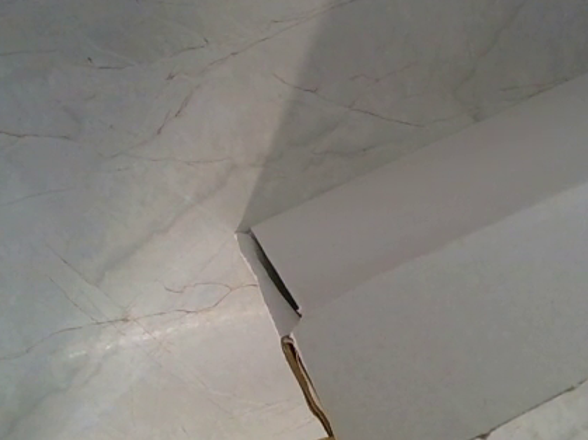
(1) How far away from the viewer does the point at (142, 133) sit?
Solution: Somewhere near 19.4 cm.
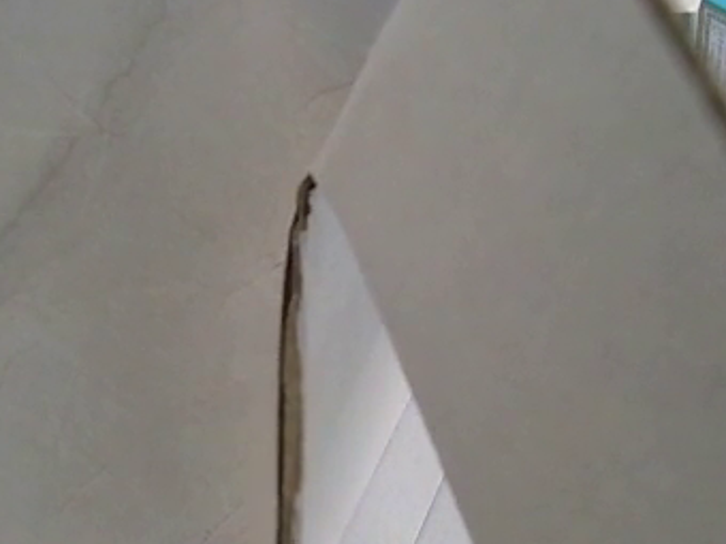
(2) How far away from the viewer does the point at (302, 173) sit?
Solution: Somewhere near 28.8 cm.
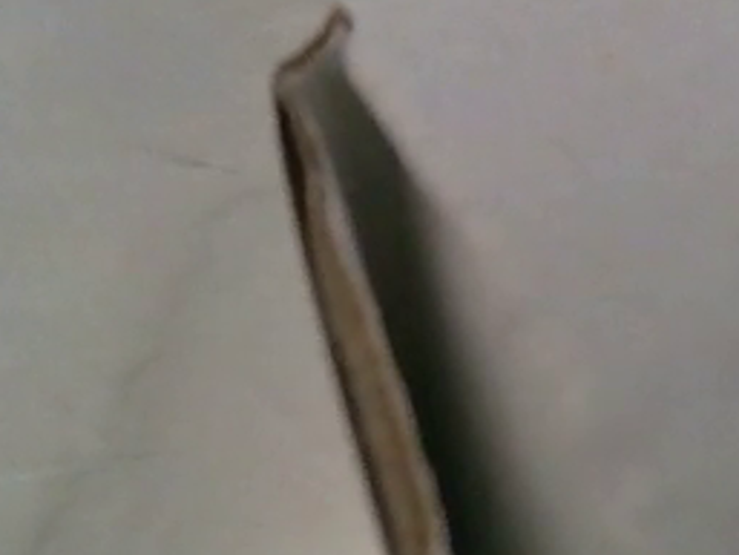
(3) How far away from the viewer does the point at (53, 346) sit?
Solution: Somewhere near 25.3 cm.
